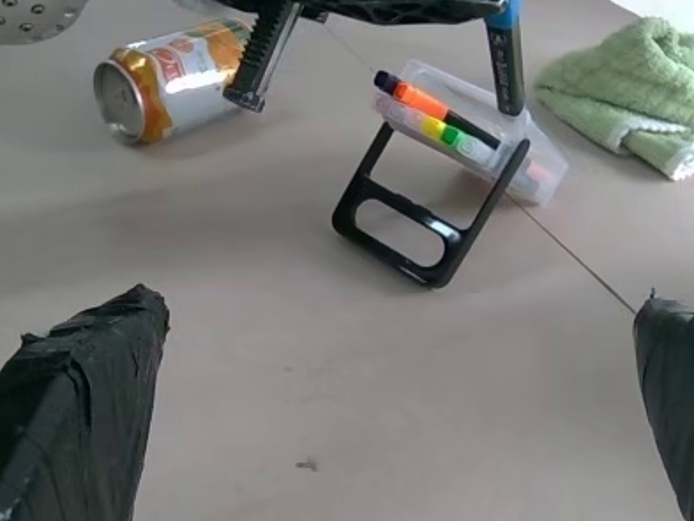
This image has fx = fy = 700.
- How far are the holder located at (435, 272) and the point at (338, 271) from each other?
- Somewhere around 5.1 cm.
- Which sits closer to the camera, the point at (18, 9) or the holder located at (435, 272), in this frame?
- Pretty sure it's the point at (18, 9).
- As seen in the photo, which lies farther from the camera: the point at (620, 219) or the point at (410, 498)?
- My answer is the point at (620, 219).
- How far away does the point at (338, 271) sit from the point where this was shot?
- I'd estimate 36.2 cm.
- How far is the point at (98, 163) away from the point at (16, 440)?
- They're about 37.4 cm apart.
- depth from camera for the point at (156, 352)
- 10.0 cm.
